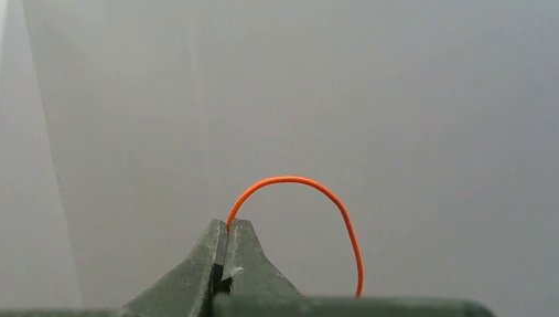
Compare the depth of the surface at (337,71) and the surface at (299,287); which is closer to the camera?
surface at (337,71)

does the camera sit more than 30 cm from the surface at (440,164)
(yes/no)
yes

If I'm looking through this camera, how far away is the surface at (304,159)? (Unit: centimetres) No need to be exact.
78

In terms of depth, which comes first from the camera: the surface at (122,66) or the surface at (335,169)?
surface at (335,169)

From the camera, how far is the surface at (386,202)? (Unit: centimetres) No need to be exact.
74

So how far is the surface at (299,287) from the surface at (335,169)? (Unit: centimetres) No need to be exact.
23

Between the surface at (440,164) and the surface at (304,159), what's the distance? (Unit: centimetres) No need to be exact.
21

